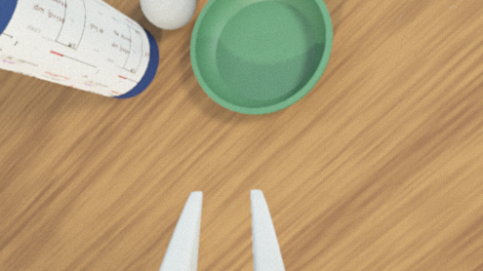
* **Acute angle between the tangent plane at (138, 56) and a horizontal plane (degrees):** 90
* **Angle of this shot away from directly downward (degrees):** 18
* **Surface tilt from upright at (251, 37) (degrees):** 90
